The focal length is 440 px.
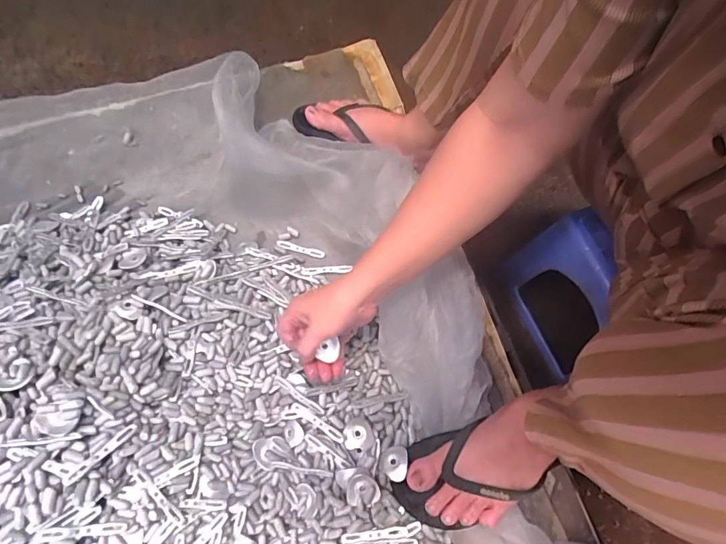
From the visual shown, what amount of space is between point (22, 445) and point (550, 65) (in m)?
0.529

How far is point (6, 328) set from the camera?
0.470 metres

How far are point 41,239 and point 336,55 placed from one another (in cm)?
52.3

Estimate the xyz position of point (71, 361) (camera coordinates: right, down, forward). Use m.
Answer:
(-0.297, 0.091, 0.450)

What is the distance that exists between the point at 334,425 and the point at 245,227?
30.4cm

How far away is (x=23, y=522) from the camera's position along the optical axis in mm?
382

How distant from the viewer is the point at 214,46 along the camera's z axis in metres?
0.918

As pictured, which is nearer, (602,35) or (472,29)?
(602,35)

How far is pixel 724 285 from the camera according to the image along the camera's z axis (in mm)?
213

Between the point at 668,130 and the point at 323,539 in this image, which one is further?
the point at 323,539

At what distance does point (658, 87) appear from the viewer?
0.256 meters

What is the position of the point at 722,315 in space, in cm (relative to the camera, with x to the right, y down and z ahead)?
(16.5, 2.0, 20.3)

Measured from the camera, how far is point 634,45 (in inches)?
10.38

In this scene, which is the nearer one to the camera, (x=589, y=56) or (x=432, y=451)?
(x=589, y=56)

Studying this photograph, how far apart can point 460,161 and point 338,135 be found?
0.302 m

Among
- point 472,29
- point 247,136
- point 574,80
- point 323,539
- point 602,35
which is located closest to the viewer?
point 602,35

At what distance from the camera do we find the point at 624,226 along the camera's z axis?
453mm

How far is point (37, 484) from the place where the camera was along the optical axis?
0.388m

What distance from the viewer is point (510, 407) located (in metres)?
0.489

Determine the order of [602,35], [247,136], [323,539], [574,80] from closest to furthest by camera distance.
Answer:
[602,35] → [574,80] → [323,539] → [247,136]

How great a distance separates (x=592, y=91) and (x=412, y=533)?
44.4 cm

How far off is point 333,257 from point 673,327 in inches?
17.01

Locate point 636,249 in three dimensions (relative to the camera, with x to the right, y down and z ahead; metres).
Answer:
(0.276, -0.023, 0.447)
